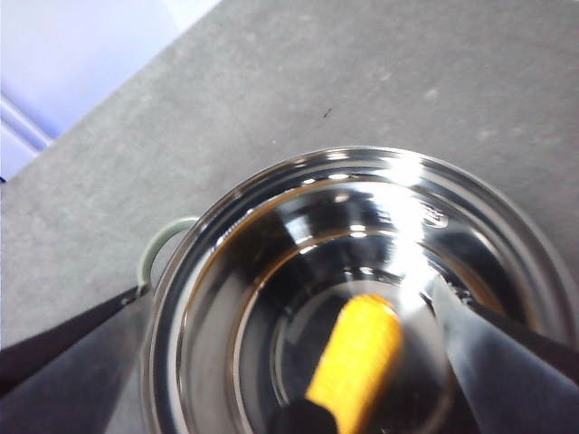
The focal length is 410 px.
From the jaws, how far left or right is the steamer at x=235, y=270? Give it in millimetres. 44 mm to the left.
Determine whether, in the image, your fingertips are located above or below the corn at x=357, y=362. Above.
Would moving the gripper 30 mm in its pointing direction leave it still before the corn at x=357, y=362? Yes.
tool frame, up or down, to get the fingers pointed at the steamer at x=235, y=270 Down.
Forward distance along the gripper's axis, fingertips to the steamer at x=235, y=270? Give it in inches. 5.8 in.
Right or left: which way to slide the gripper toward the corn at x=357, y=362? Right.
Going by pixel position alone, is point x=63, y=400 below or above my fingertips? Below.
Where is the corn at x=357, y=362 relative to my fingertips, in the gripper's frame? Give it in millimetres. 37 mm to the right, then 100 mm down, then 84 mm forward.
